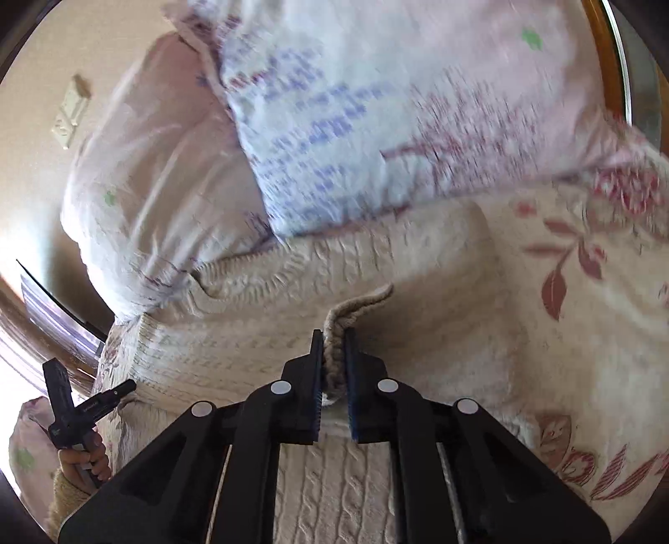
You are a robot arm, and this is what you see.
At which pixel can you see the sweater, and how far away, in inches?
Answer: x=293, y=335, 7.8 in
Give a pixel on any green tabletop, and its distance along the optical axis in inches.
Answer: No green tabletop visible
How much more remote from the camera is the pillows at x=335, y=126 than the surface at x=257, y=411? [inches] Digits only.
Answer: 4.8
